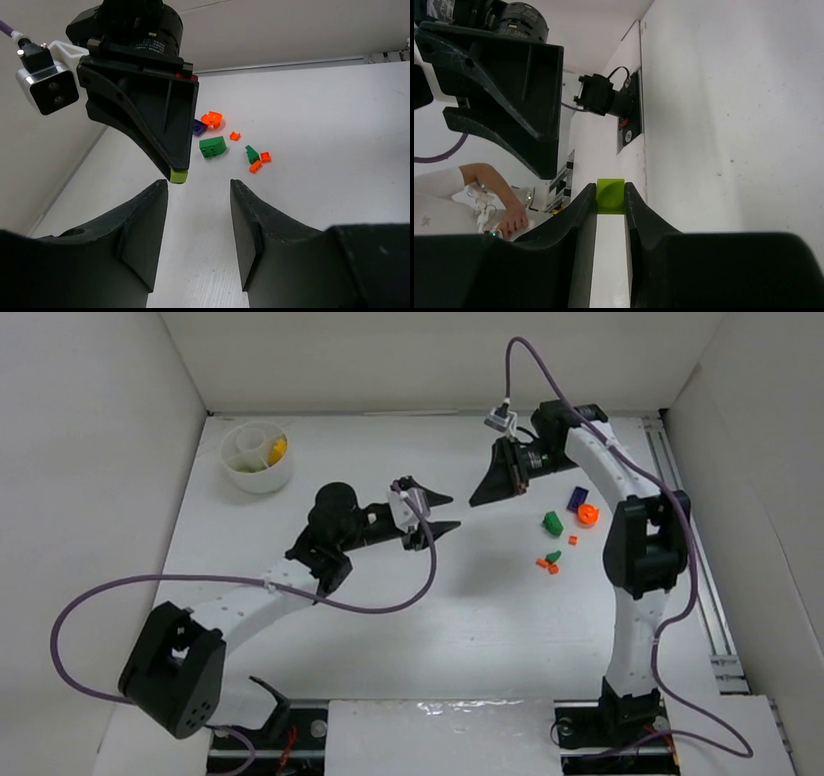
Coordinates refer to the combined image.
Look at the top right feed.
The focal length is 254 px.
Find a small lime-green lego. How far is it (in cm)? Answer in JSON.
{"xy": [611, 195], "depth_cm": 14.6}
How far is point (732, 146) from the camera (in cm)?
33.7
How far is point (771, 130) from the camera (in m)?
0.291
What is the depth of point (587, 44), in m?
0.849
